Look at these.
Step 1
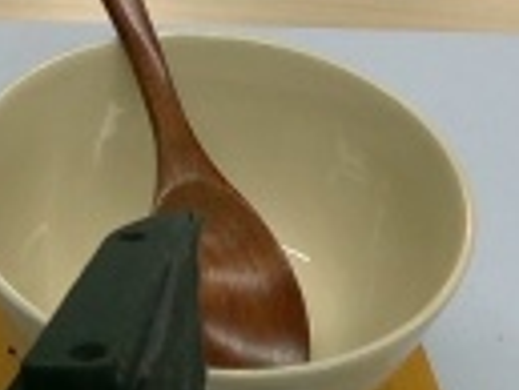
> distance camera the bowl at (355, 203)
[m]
0.252 metres
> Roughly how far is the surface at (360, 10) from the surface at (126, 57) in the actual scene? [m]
0.232 metres
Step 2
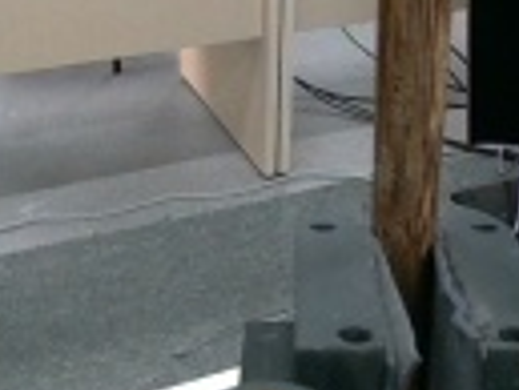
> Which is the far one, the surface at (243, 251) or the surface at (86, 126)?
The surface at (86, 126)
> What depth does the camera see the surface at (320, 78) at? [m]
2.325 metres
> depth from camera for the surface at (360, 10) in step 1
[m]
0.452 metres
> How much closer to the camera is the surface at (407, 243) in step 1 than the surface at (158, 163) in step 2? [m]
1.734 metres
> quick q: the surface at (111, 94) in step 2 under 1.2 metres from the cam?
No
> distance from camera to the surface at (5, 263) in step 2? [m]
1.656 metres
